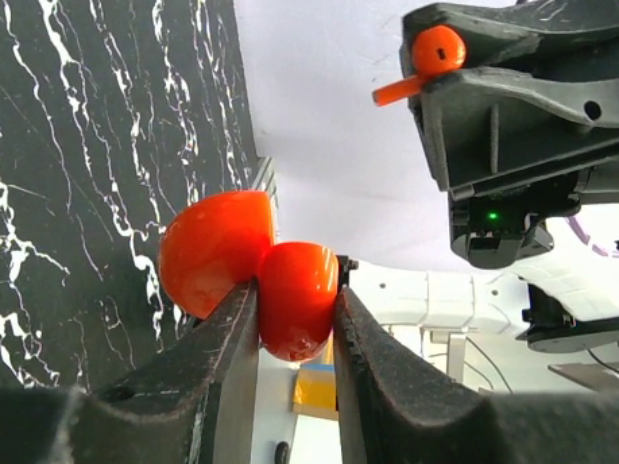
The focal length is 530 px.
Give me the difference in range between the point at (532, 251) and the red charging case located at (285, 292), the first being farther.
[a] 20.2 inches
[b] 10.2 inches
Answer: [b] 10.2 inches
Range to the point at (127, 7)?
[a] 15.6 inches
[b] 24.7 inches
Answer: [a] 15.6 inches
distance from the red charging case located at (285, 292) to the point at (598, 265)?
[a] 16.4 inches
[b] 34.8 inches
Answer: [a] 16.4 inches
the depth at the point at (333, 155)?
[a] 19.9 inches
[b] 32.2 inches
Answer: [b] 32.2 inches
